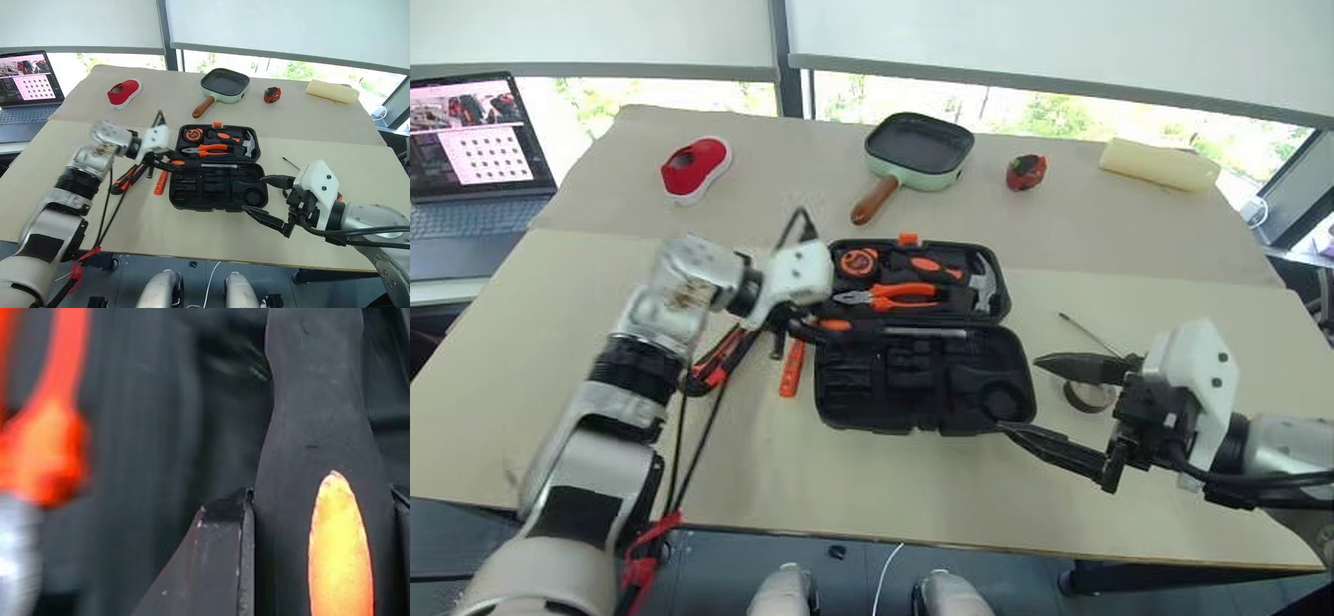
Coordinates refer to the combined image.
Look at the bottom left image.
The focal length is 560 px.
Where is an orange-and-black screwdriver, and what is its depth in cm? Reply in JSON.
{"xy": [332, 560], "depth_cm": 7.5}
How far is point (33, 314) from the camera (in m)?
0.18
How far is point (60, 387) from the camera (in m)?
0.16
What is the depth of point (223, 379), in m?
0.16
